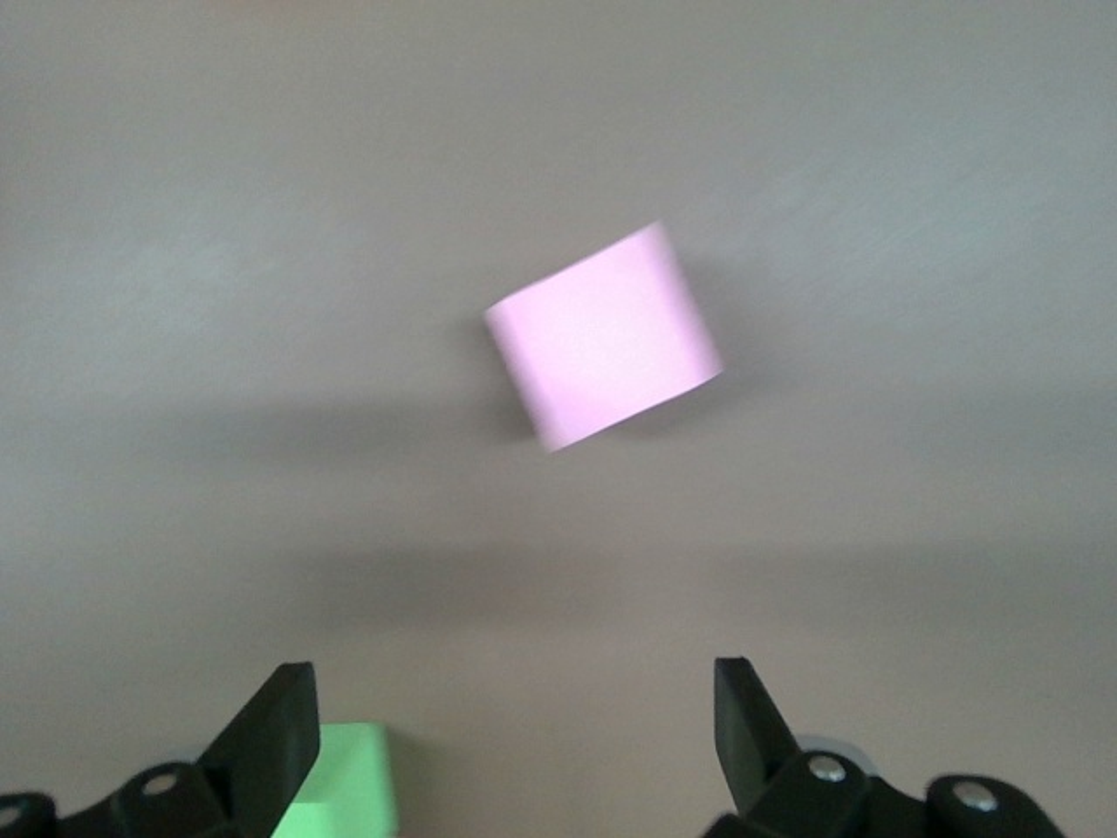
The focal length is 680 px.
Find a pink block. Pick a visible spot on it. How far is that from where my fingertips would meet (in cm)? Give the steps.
Where the fingertips would meet: at (518, 667), depth: about 16.4 cm
Pink block: at (603, 341), depth: about 24.0 cm
Forward = object depth - fingertip depth = 24.0 - 16.4 = 7.6 cm
Right of the fingertips: about 2.5 cm
Down from the fingertips: about -8.8 cm
Distance = sqrt(forward^2 + right^2 + down^2) = sqrt(7.6^2 + 2.5^2 + (-8.8)^2) = 11.9 cm
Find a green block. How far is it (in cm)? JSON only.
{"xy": [342, 802], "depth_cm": 27.9}
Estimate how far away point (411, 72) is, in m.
0.291
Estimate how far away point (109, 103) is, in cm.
30.1
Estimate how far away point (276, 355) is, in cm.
31.2
